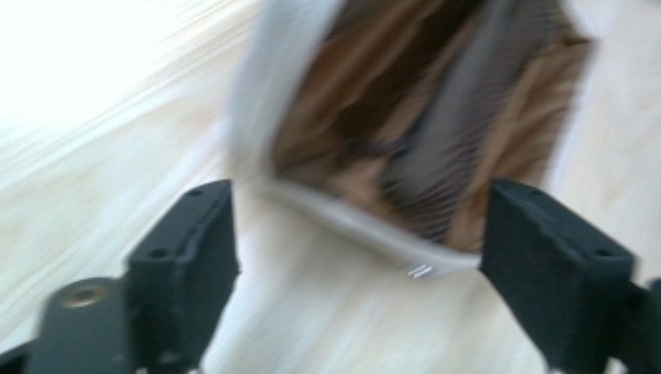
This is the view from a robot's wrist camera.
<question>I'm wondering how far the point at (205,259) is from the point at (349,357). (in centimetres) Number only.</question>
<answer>8.8</answer>
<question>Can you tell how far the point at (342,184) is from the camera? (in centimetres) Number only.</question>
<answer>13.4</answer>
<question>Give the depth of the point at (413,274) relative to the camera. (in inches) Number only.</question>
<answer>6.6</answer>
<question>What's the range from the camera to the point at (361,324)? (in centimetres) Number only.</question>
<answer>15.4</answer>
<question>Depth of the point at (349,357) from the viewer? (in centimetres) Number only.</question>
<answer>14.7</answer>
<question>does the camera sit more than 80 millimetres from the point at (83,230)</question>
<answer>Yes.</answer>
